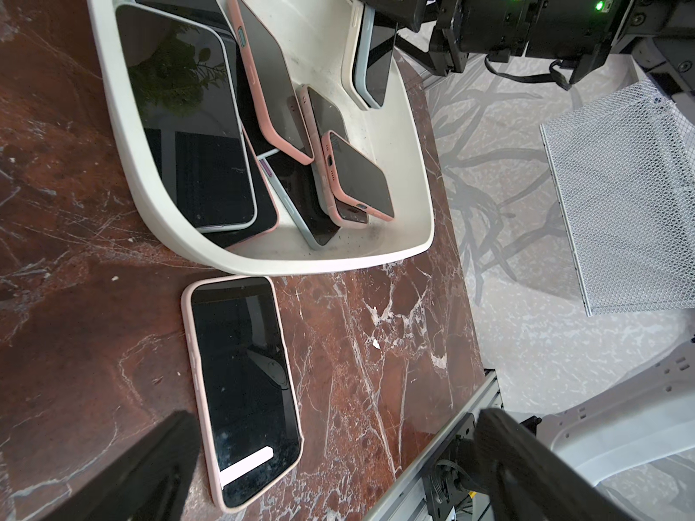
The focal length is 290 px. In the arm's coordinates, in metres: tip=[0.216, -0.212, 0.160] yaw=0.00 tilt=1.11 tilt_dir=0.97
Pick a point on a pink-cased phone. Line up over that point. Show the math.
Pink-cased phone: pixel (214, 482)
Spot straight below the gripper: (161, 403)
Error right in the picture ≈ 0.039 m
Error up in the picture ≈ -0.046 m
Picture right, in the arm's axes = (cos(yaw), sin(yaw)) = (cos(0.00), sin(0.00)) = (1.000, 0.000)
Picture up, in the arm's axes = (-sin(yaw), cos(yaw)) = (0.000, 1.000)
Move = error right * picture right + error up * picture up = 0.039 * (1.000, 0.000) + (-0.046) * (0.000, 1.000) = (0.039, -0.046) m
Target = tip + move = (0.216, -0.212) + (0.039, -0.046) = (0.255, -0.258) m
Distance to move = sqrt(0.039^2 + (-0.046)^2) = 0.060 m
Lined up before moving (within 0.02 m)? 0.060 >= 0.02, so no
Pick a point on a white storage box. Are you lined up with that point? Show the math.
White storage box: pixel (307, 24)
Spot straight below the gripper: (161, 403)
Error right in the picture ≈ 0.067 m
Error up in the picture ≈ 0.373 m
Picture right, in the arm's axes = (cos(yaw), sin(yaw)) = (cos(0.00), sin(0.00)) = (1.000, 0.000)
Picture up, in the arm's axes = (-sin(yaw), cos(yaw)) = (0.000, 1.000)
Move = error right * picture right + error up * picture up = 0.067 * (1.000, 0.000) + 0.373 * (0.000, 1.000) = (0.067, 0.373) m
Target = tip + move = (0.216, -0.212) + (0.067, 0.373) = (0.283, 0.161) m
Distance to move = sqrt(0.067^2 + 0.373^2) = 0.379 m
Lined up (within 0.02 m)? 0.379 >= 0.02, so no
